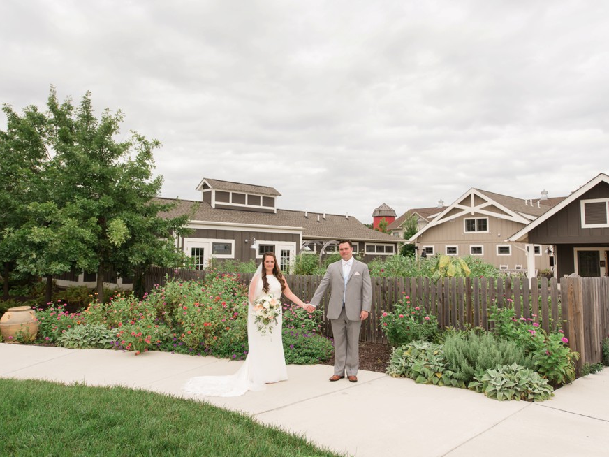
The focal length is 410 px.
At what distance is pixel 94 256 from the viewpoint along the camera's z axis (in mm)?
10590

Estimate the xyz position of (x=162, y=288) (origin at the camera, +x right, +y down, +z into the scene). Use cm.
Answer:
(-323, 138, 939)

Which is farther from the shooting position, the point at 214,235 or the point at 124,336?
the point at 214,235

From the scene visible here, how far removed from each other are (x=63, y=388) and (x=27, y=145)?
1024 cm

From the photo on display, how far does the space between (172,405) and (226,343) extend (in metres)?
2.80

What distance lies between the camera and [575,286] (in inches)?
225

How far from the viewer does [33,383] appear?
5.24 metres

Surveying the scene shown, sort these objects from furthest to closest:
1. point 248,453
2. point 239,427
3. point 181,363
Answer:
1. point 181,363
2. point 239,427
3. point 248,453

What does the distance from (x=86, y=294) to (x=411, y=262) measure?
35.1ft

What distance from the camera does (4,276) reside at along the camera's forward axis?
15.0m

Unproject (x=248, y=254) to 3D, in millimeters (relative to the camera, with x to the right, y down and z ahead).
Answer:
(-2961, 1356, 21688)

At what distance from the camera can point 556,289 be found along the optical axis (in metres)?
5.72

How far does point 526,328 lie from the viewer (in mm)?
5499

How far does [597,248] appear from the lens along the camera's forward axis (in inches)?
725

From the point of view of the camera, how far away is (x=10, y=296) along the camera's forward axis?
15.2 metres

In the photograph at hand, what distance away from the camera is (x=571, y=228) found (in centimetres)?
1765

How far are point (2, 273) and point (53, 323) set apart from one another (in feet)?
33.0

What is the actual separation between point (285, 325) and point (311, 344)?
3.59ft

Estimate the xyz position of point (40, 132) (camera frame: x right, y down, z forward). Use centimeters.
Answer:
(-799, -290, 1261)

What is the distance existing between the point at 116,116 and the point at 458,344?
10.5 m

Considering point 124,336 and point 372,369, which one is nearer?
point 372,369

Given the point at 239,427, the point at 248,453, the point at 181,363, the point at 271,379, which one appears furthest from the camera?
the point at 181,363

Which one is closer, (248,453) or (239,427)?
(248,453)
